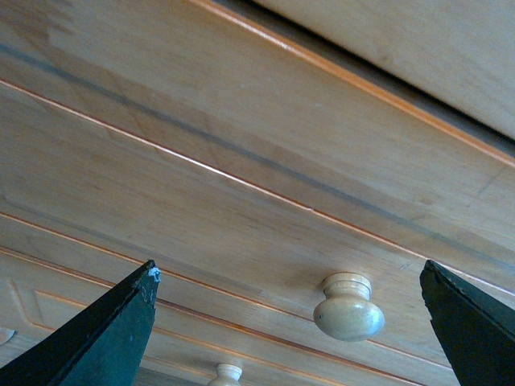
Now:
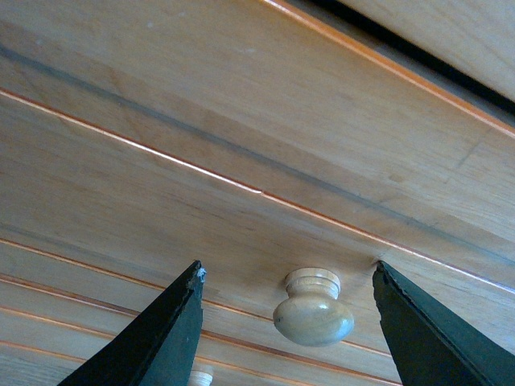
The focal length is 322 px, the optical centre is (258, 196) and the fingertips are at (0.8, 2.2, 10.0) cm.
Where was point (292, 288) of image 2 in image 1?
[330, 290]
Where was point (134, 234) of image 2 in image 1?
[197, 240]
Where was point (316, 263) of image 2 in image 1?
[352, 269]
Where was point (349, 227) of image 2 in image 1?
[383, 240]
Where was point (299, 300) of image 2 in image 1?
[338, 300]
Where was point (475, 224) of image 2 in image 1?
[493, 241]
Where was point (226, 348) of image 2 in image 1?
[259, 343]
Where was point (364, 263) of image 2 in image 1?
[393, 270]
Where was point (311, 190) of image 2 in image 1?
[353, 209]
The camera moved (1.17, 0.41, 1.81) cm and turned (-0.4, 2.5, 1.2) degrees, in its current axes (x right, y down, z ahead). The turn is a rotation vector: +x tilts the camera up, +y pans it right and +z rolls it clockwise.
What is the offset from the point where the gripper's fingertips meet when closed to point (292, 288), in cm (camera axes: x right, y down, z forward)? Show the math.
Same point in image 1: (330, 290)
Lens distortion: small
Corrected for the turn = (330, 290) rotated by (0.4, -2.5, -1.2) degrees = (317, 285)
Disparity in x = 317 - 292 = 25 px
Pixels from centre = 317 - 258 = 59 px
Depth = (focal length · move right - pixels from centre · move ahead) / disparity = (322 · 1.17 - 59 · 1.81) / 25 = (376.74 - 106.79) / 25 = 269.95 / 25 = 10.8 cm
Right of the camera = (x - centre x) · depth / focal length = (292 - 258) · 10.8 / 322 = 1.1 cm
Down from the camera = (y - centre y) · depth / focal length = (288 - 196) · 10.8 / 322 = 3.1 cm
Offset = (right, down, depth) - fingertips = (1.1, 3.1, 10.8) - (0.8, 2.2, 10.0) = (0.3, 0.9, 0.8) cm
Between the fingers? maybe
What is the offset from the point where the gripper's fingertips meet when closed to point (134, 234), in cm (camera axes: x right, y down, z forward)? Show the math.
Same point in image 1: (197, 240)
Lens distortion: small
Corrected for the turn = (197, 240) rotated by (0.4, -2.5, -1.2) degrees = (183, 240)
Disparity in x = 183 - 134 = 49 px
Pixels from centre = 183 - 258 = -75 px
Depth = (focal length · move right - pixels from centre · move ahead) / disparity = (322 · 1.17 - (-75) · 1.81) / 49 = (376.74 - (-135.75)) / 49 = 512.49 / 49 = 10.5 cm
Right of the camera = (x - centre x) · depth / focal length = (134 - 258) · 10.5 / 322 = -4.0 cm
Down from the camera = (y - centre y) · depth / focal length = (234 - 196) · 10.5 / 322 = 1.2 cm
Offset = (right, down, depth) - fingertips = (-4.0, 1.2, 10.5) - (0.8, 2.2, 10.0) = (-4.8, -1.0, 0.5) cm
Between the fingers? maybe
